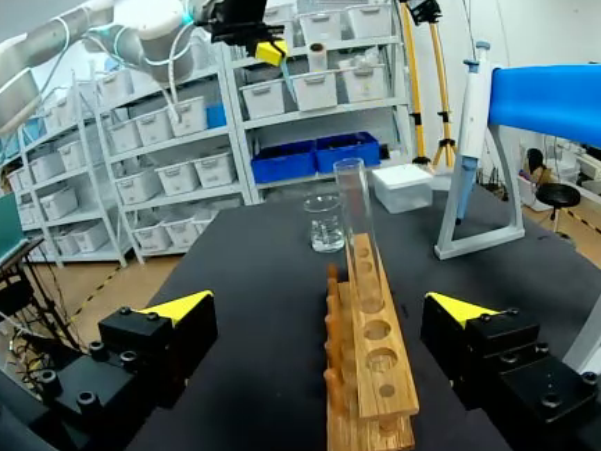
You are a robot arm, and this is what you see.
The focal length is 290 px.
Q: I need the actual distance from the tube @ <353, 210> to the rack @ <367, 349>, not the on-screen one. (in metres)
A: 0.10 meters
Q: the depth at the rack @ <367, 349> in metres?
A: 0.19 meters
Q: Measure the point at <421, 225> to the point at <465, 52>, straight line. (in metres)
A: 2.37 meters
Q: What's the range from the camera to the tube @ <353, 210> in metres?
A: 0.19 meters
